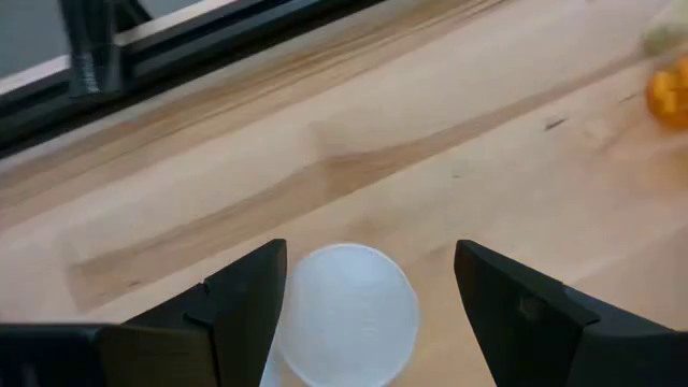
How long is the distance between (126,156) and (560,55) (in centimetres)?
24.9

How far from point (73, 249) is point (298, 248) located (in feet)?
0.37

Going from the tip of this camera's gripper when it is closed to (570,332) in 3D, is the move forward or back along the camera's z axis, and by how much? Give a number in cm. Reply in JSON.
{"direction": "back", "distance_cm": 4.9}

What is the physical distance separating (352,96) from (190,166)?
94 mm

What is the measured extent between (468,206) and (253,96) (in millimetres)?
130

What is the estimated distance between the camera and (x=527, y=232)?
0.18 m

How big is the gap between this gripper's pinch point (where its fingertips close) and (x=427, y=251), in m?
0.07

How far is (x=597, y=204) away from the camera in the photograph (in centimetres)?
18.3

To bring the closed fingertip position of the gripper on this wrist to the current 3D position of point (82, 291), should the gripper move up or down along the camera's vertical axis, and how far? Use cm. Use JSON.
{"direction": "down", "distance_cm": 2.7}

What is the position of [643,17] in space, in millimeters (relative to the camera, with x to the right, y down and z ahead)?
(178, -107, 207)

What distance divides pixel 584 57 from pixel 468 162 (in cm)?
9.8

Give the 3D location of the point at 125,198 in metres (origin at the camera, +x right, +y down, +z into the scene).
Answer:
(-0.113, 0.001, 0.177)

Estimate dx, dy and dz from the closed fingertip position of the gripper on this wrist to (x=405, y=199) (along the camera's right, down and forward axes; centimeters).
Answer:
(2.1, -1.7, 7.1)

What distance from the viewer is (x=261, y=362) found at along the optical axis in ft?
0.28

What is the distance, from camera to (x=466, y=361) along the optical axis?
16.5 cm

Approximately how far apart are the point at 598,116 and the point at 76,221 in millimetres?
284

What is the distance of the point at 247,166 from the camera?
0.18m

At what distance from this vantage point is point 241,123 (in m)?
0.19

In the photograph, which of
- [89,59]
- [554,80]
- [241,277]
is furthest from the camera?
[554,80]

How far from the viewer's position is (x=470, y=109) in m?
0.19

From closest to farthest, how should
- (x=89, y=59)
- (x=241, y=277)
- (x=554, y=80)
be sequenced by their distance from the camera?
(x=241, y=277) < (x=89, y=59) < (x=554, y=80)

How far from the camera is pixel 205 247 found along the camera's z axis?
0.17 m

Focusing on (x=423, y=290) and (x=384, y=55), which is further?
(x=384, y=55)

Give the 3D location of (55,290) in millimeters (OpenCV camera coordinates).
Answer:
(-141, 46, 167)

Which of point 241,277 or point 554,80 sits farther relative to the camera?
point 554,80

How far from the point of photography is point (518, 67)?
0.20 metres
